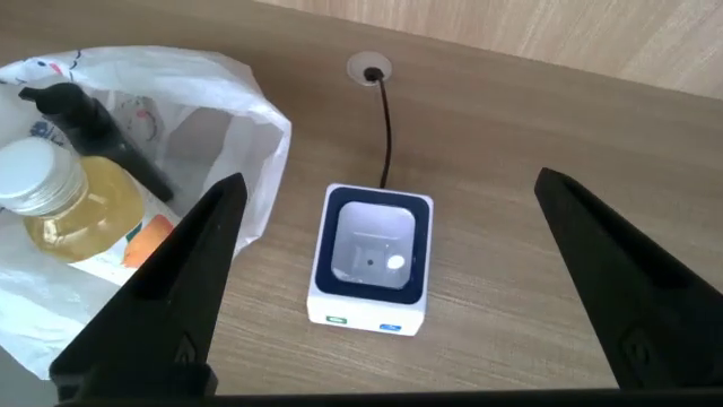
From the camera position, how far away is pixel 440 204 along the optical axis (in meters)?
0.390

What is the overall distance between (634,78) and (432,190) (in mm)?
324

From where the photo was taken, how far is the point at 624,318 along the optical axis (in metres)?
0.080

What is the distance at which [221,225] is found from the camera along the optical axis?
3.88 inches

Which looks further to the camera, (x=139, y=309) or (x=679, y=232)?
(x=679, y=232)

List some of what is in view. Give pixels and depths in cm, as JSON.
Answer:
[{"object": "bag", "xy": [226, 124], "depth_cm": 40.3}, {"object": "scanner", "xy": [374, 262], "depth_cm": 29.1}, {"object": "yellow bottle", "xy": [63, 198], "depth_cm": 19.2}]

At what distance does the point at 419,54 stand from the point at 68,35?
1.501 feet

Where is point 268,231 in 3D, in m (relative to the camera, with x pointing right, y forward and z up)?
(-0.090, 0.362, -0.029)

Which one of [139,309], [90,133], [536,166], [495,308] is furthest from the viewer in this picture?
[536,166]

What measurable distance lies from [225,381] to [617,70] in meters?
0.568

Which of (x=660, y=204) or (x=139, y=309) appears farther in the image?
(x=660, y=204)

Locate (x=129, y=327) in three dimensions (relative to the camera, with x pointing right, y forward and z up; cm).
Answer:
(-4.1, 6.6, -2.2)

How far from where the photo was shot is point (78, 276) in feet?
0.855

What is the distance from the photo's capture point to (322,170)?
0.401 meters

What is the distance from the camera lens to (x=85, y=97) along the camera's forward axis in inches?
10.50

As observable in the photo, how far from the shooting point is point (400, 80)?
18.67 inches

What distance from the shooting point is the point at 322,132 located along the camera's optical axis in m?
0.425

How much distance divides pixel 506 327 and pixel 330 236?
182 mm
